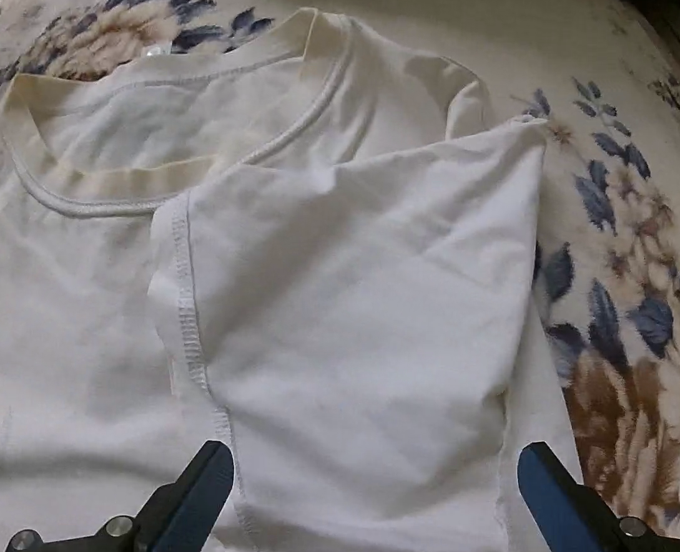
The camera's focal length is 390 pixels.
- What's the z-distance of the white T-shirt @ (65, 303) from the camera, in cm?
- I'd estimate 13.8 centimeters.
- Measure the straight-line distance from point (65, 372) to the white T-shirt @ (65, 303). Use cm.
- Roughly 3.0 centimeters in a straight line.
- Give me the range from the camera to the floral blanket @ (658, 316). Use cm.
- I'd say 17.9 centimeters.
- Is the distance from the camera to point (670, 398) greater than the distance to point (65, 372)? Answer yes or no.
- Yes.
